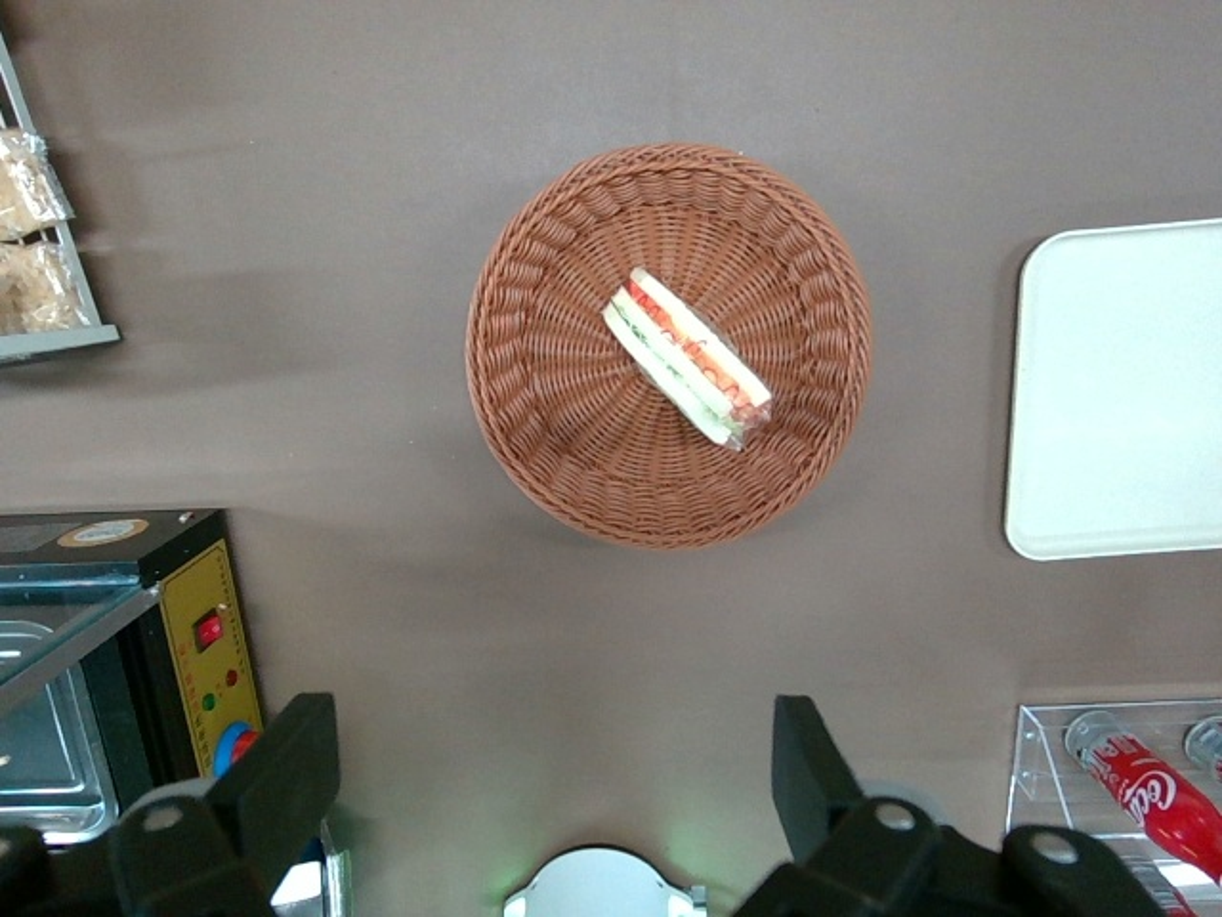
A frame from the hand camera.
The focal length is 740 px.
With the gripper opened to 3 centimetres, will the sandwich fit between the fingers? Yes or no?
No.
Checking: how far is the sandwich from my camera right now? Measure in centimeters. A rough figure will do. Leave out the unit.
50
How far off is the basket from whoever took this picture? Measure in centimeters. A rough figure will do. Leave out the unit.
60
